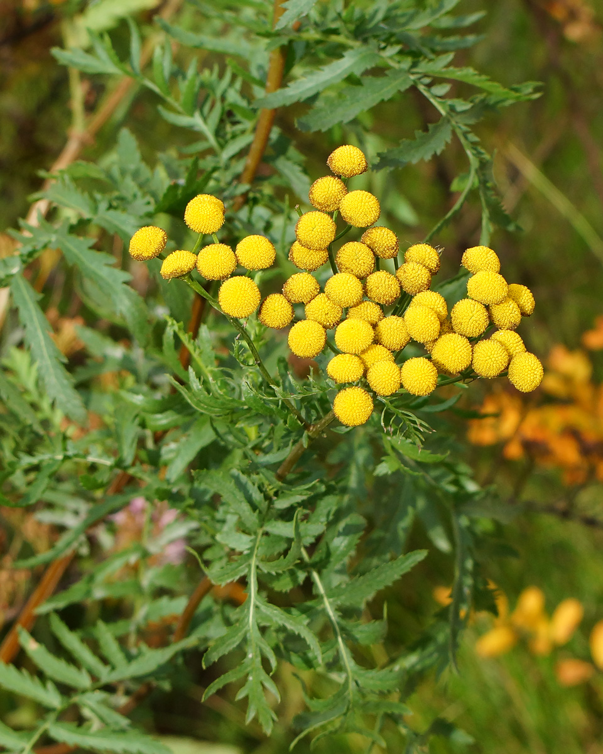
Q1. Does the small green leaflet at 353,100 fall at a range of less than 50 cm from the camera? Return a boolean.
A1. True

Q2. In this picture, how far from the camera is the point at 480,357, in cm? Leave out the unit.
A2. 21.7

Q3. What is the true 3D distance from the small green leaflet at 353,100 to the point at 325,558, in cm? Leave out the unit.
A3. 11.8

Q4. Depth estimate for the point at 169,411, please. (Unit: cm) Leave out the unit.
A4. 27.4

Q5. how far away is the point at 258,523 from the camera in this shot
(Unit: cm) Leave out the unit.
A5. 25.1

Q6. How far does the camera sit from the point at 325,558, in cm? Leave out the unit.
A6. 26.7

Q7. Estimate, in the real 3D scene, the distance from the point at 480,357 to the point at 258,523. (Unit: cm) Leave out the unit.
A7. 7.2

